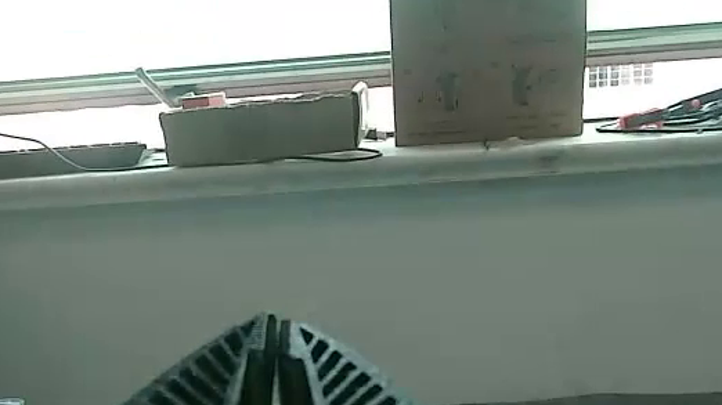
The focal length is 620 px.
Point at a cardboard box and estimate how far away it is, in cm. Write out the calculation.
Location: (487, 15)
Opposite edges: (392, 44), (586, 34)
Size in the image = √((586 − 392)² + (44 − 34)²) = 194 px
Real size ≈ 17.2 cm
Distance from the camera = focal length × real size ÷ size in the image = 620 × 17.2 ÷ 194 = 55.0 cm
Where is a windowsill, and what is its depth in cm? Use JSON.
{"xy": [591, 154], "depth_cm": 51.8}
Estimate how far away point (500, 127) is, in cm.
58.5
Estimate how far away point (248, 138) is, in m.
0.552
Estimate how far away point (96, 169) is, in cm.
58.5
